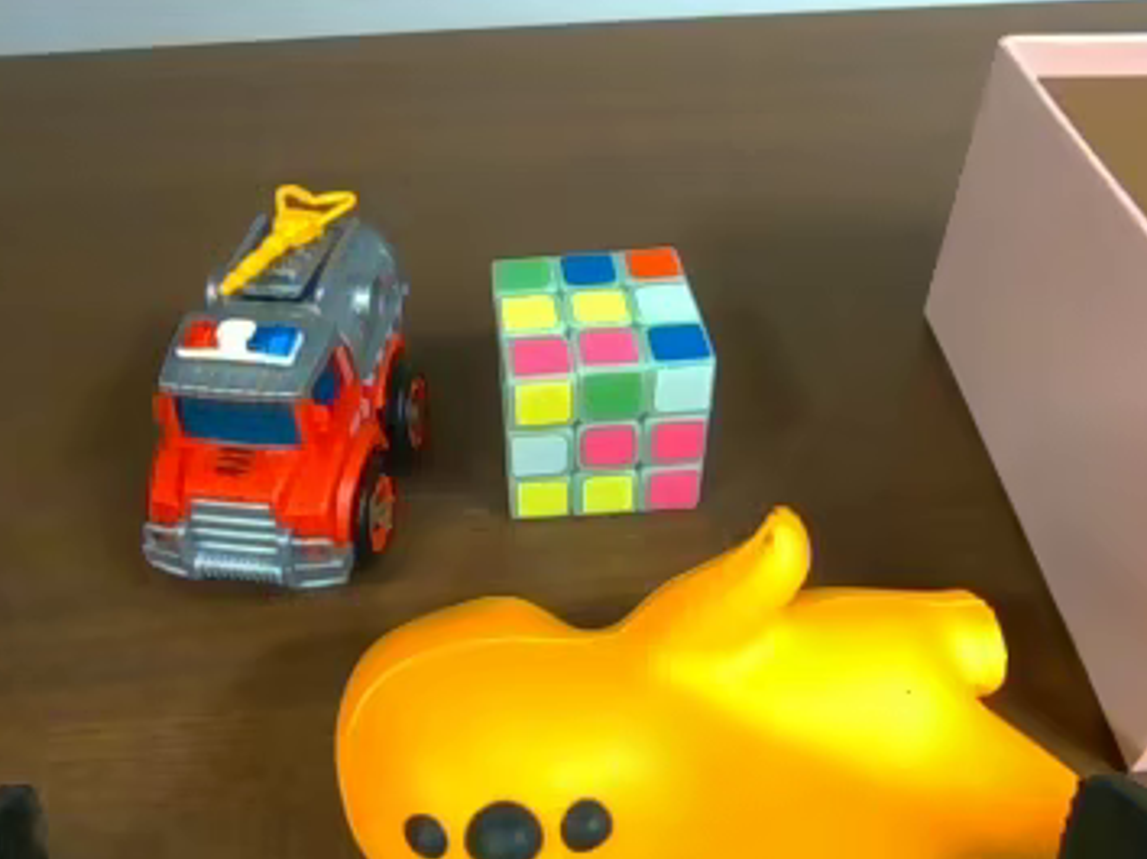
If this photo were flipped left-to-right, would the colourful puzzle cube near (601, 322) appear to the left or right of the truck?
Left
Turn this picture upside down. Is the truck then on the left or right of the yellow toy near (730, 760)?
Right
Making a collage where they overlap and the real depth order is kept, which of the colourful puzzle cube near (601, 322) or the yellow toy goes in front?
The yellow toy
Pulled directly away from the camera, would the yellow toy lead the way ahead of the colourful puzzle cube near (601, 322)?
No
